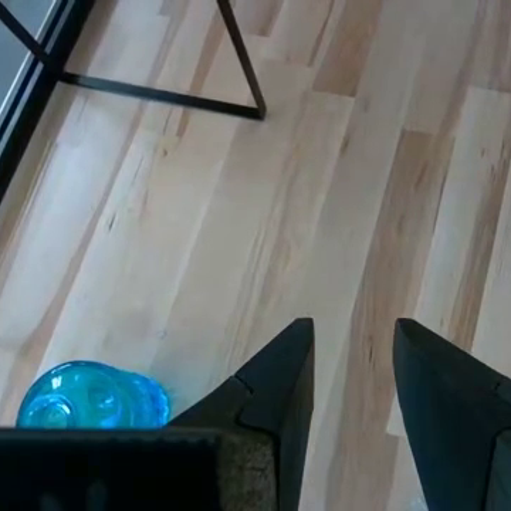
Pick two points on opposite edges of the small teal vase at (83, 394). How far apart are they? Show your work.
Actual size ≈ 9.3 cm
Edges: (24, 394), (168, 394)
Size in pixels = 168 - 24 = 144 px
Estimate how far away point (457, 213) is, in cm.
34.9
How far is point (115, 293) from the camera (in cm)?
36.4
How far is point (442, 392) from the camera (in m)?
0.075
